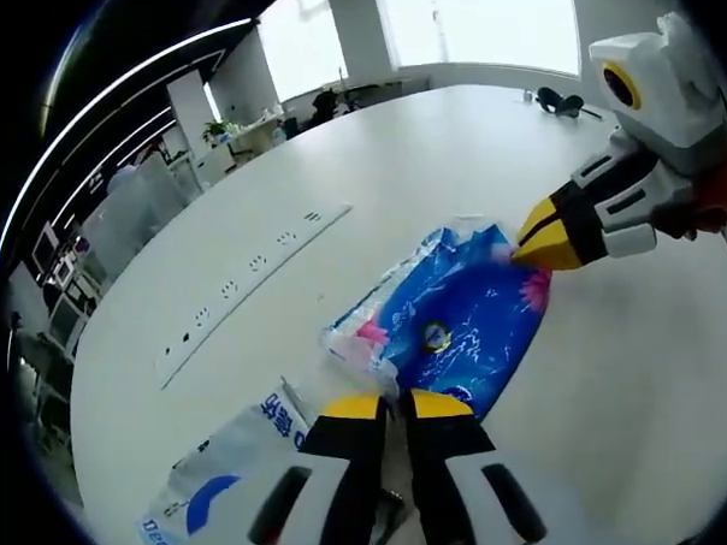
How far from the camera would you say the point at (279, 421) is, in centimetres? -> about 12.1 cm
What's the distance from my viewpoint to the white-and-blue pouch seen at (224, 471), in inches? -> about 4.1 in
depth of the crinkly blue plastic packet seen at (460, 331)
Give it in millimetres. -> about 137 mm
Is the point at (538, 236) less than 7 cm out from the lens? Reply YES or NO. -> NO
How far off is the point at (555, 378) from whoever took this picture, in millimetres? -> about 106 mm
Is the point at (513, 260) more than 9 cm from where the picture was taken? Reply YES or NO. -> YES
